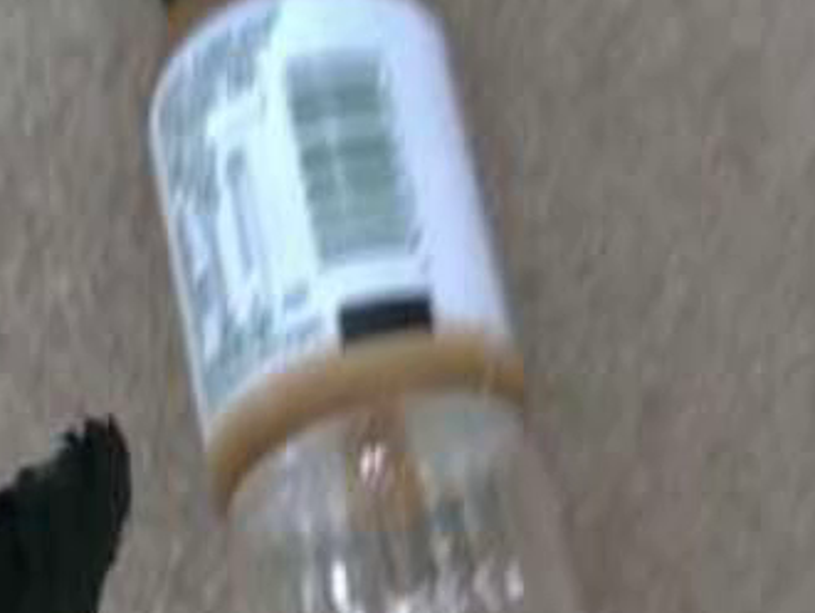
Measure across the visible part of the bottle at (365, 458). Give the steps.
Real span ≈ 4.6 cm
Opposite edges: (214, 486), (530, 429)
Apparent span = √((530 - 214)² + (486 - 429)²) = 321 px
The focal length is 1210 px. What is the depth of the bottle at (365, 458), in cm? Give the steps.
Depth = focal length · real span / apparent span = 1210 · 4.6 / 321 = 17.3 cm
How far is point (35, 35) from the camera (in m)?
0.234
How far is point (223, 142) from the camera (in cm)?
17.5
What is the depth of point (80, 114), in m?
0.230
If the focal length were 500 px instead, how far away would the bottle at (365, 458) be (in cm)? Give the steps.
Depth = focal length · real span / apparent span = 500 · 4.6 / 321 = 7.2 cm
